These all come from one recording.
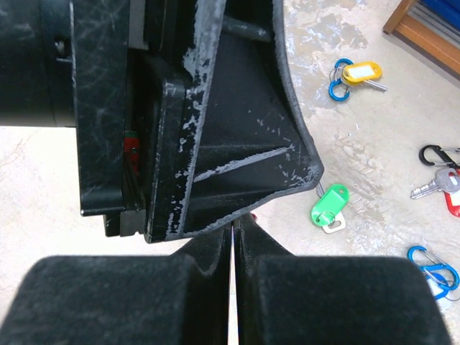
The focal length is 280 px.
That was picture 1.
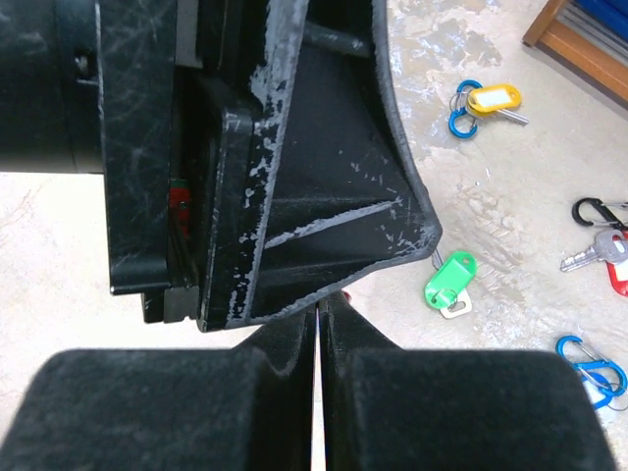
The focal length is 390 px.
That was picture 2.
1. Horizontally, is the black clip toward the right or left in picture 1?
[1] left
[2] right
2
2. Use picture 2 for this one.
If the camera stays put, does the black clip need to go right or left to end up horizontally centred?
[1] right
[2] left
2
